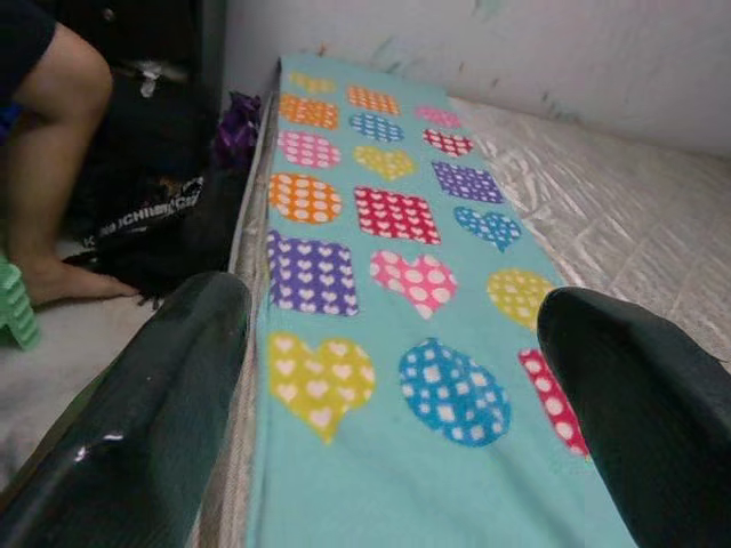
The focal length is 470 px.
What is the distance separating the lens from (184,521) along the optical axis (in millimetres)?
70

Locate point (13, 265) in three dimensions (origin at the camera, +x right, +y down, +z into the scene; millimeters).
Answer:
(-621, -12, 807)

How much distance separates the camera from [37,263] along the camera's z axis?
856 mm

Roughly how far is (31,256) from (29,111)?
256 millimetres

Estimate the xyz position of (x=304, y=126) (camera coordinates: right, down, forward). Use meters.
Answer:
(-0.127, -0.292, 0.922)

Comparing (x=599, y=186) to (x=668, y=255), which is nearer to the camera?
(x=668, y=255)

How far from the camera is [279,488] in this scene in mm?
376

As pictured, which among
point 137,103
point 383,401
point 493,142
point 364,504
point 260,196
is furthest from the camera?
point 493,142

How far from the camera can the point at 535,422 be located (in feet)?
1.633

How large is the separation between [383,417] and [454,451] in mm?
75

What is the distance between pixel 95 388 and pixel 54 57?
0.886 meters

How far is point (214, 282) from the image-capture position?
9.3cm

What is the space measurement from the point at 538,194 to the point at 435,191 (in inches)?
10.43

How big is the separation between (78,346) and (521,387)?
81.6cm

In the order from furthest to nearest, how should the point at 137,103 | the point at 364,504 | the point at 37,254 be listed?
the point at 137,103 > the point at 37,254 > the point at 364,504

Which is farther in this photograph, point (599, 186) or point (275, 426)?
point (599, 186)

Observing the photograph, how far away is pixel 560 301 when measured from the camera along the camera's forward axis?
3.76 inches

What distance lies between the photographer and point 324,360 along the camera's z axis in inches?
19.48

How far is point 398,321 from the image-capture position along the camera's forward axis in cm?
57.2

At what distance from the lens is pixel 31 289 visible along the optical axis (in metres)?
0.862

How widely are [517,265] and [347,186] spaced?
0.313m

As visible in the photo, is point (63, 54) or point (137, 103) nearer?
point (63, 54)

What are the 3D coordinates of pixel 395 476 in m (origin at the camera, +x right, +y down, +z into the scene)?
(0.025, 0.182, 0.410)
